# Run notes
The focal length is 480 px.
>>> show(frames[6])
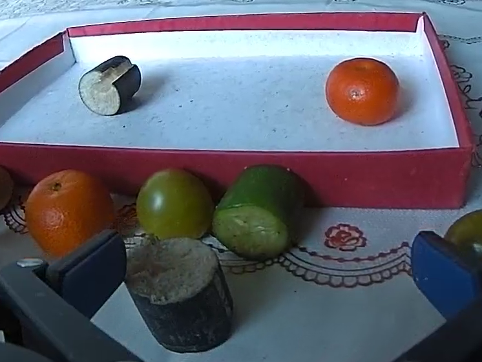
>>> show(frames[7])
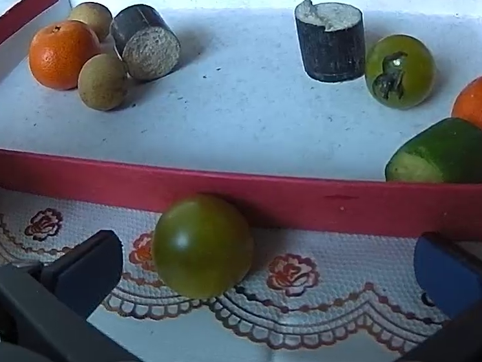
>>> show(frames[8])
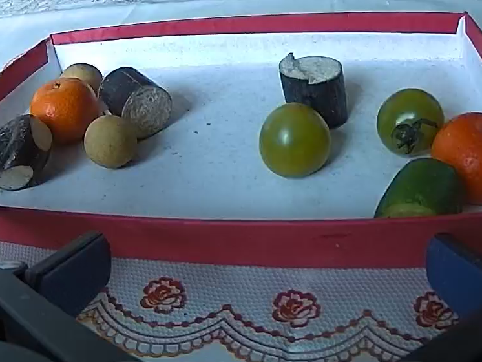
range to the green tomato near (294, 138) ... 21.3 centimetres.
